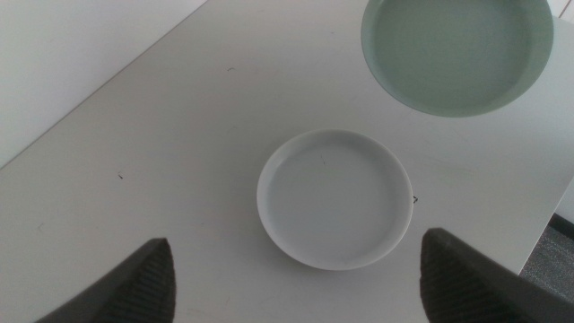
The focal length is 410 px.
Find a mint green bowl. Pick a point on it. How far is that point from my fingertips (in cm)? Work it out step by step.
Where the fingertips would meet: at (300, 267), depth: about 11.9 cm
Mint green bowl: at (457, 52), depth: about 43.1 cm
Ahead = object depth - fingertip depth = 43.1 - 11.9 = 31.2 cm
Right of the fingertips: about 17.7 cm
Down from the fingertips: about -14.6 cm
Total distance = sqrt(ahead^2 + right^2 + down^2) = sqrt(31.2^2 + 17.7^2 + (-14.6)^2) = 38.7 cm
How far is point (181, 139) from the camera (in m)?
0.588
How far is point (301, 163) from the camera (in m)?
0.546
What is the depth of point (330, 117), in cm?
58.5
